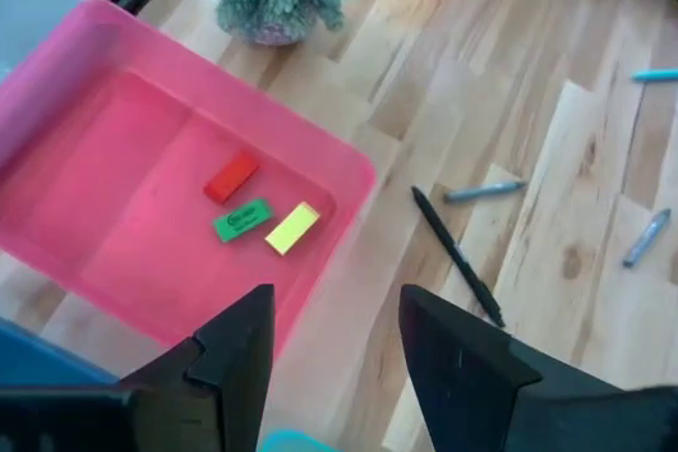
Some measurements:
Operator: Which side of the red eraser seen at (231, 178) would you tap to send it toward the middle of the picture, right or left?
Robot: left
Operator: The green eraser seen at (234, 224) would vanish from the frame earliest under a pan in which direction, right or left?
Robot: right
